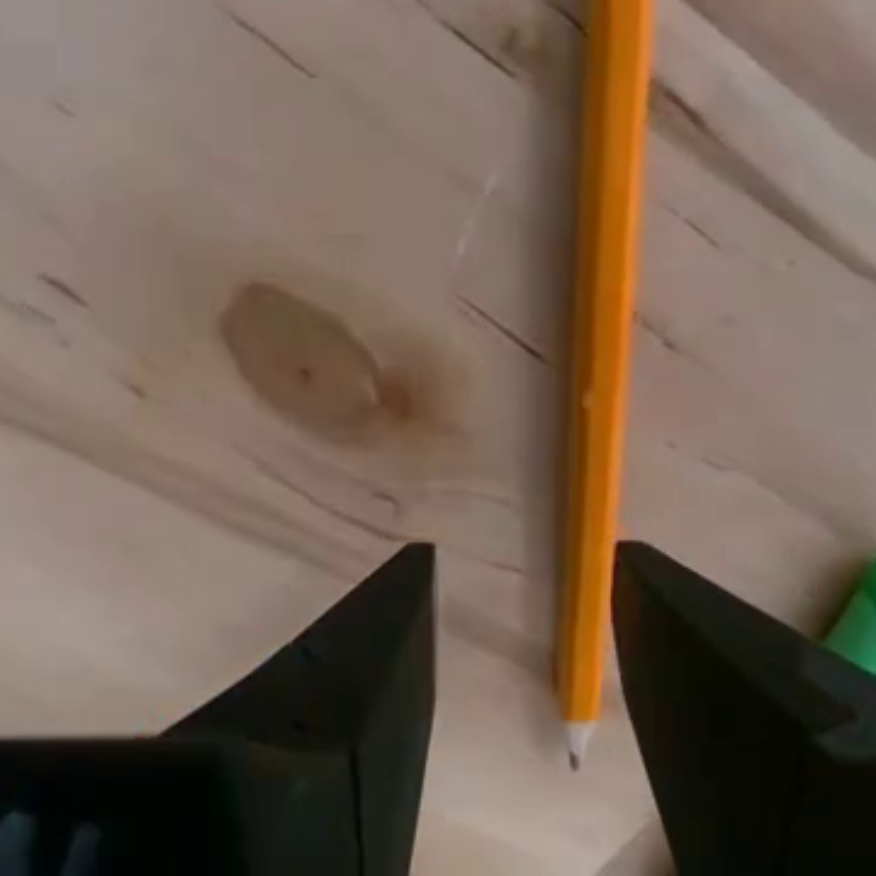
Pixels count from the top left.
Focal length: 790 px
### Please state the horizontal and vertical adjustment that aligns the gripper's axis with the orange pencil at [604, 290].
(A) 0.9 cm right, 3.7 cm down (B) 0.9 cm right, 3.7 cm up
(B)

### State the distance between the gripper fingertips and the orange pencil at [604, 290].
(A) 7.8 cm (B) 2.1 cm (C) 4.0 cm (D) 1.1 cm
(C)

